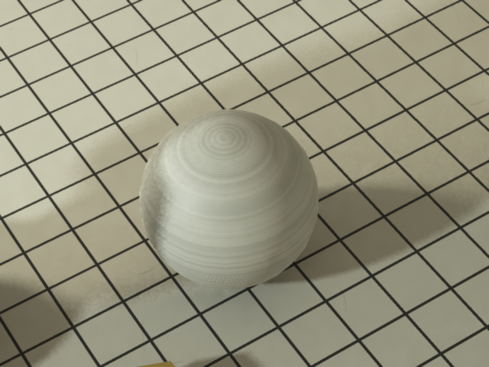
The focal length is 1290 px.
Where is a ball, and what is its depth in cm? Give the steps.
Pixel: (228, 199)
Endpoints: (165, 136), (292, 262)
Size in the image = √((292 − 165)² + (262 − 136)²) = 179 px
Real size ≈ 6.5 cm
Distance = focal length × real size ÷ size in the image = 1290 × 6.5 ÷ 179 = 46.8 cm
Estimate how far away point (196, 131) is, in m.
0.461
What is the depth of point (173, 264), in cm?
46.8
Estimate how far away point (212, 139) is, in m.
0.456
